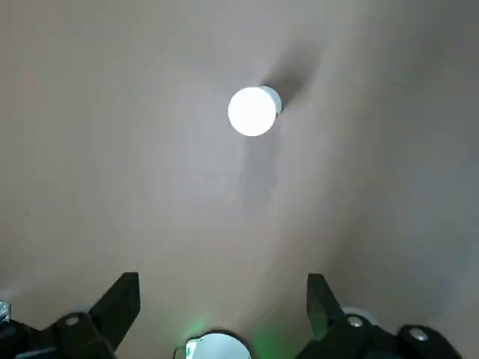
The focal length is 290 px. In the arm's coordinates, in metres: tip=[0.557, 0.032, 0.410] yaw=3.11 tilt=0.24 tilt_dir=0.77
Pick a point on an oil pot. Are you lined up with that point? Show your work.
Oil pot: pixel (254, 111)
Going straight down, the gripper lands at: (276, 146)
Offset right in the picture ~ -0.017 m
Offset up in the picture ~ 0.074 m
Picture right, in the arm's axes = (cos(yaw), sin(yaw)) = (cos(3.11), sin(3.11)) = (-1.000, 0.032)
Picture up, in the arm's axes = (-sin(yaw), cos(yaw)) = (-0.032, -1.000)
Move = offset right * picture right + offset up * picture up = -0.017 * (-1.000, 0.032) + 0.074 * (-0.032, -1.000) = (0.015, -0.075) m
Target = tip + move = (0.557, 0.032) + (0.015, -0.075) = (0.572, -0.043) m
Length of the move = sqrt(0.015**2 + (-0.075)**2) = 0.076 m
Lined up (within 0.02 m)? 0.076 >= 0.02, so no
